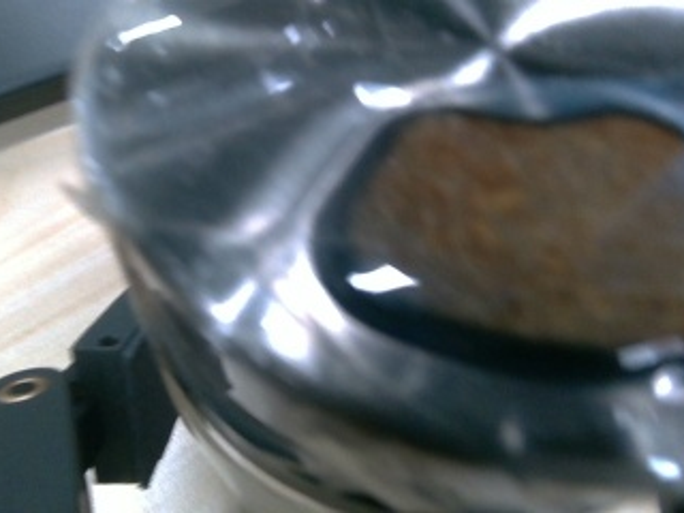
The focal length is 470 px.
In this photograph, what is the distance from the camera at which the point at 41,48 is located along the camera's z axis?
0.197 meters

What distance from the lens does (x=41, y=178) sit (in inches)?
6.78

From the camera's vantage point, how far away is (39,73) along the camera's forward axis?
0.188m

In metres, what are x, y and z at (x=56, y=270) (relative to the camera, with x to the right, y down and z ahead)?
(-0.099, 0.005, 0.153)

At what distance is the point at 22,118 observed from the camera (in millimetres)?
188

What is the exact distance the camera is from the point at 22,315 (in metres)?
0.143

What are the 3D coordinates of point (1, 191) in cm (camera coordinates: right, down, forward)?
(-13.1, -2.5, 16.7)

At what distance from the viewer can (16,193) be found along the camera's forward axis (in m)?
0.167

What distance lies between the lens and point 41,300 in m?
0.147

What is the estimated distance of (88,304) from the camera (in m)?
0.141

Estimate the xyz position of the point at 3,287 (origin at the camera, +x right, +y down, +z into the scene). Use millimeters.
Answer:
(-115, 11, 148)

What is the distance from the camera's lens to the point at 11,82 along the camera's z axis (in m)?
0.184
